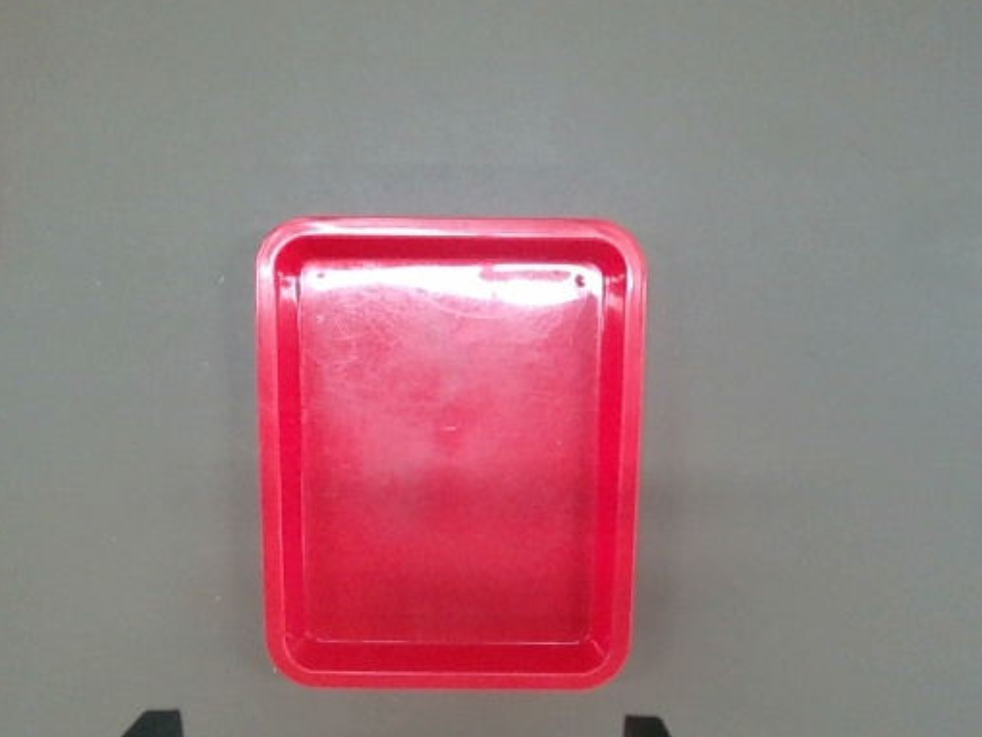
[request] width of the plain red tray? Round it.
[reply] ~0.26 meters
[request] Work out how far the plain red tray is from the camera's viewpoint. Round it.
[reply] ~0.55 meters
